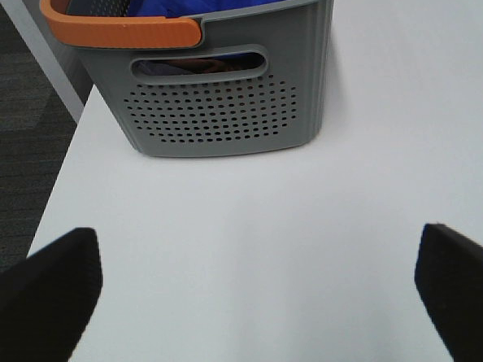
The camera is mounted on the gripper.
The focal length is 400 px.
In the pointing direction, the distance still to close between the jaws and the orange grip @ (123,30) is 0.23 meters.
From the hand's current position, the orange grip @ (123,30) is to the left.
